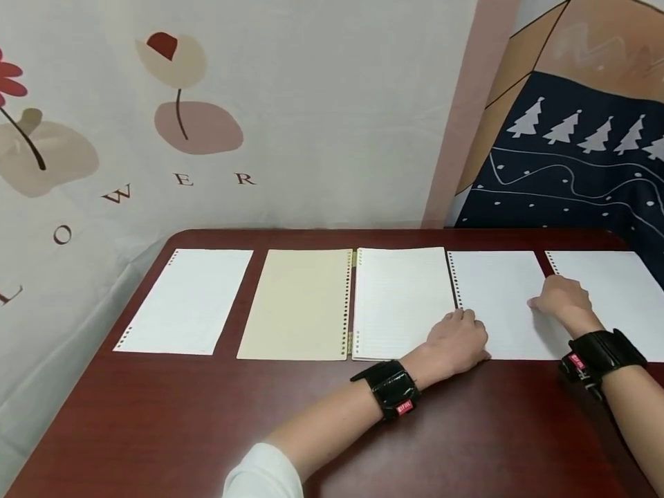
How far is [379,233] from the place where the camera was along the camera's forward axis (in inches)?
28.78

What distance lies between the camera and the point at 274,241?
0.728 meters

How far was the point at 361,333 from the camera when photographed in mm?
547

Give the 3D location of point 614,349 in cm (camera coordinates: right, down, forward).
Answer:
(33.7, 13.3, 35.8)

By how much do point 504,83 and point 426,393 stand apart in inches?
20.76

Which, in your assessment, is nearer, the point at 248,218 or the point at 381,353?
the point at 381,353

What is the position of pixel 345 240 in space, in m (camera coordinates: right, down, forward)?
(0.032, -0.023, 0.729)

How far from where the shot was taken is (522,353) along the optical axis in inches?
19.45

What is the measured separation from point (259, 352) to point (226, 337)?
0.250 feet

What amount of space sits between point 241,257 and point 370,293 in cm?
29.3

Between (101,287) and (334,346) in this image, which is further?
(101,287)

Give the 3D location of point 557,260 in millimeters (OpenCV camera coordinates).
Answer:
(453, 26, 609)

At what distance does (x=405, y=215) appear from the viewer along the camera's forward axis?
2.248 feet

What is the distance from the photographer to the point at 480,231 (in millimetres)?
710

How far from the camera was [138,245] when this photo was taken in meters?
0.726

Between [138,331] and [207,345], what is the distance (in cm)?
13.6

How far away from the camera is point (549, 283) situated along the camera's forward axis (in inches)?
19.04

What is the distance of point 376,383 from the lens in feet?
1.292

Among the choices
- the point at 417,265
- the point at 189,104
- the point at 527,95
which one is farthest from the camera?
the point at 417,265

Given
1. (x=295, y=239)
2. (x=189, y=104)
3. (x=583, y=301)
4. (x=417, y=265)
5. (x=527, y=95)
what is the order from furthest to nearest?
(x=295, y=239)
(x=417, y=265)
(x=189, y=104)
(x=527, y=95)
(x=583, y=301)

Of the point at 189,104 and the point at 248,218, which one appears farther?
the point at 248,218

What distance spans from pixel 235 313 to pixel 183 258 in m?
0.212

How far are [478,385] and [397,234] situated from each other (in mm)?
376
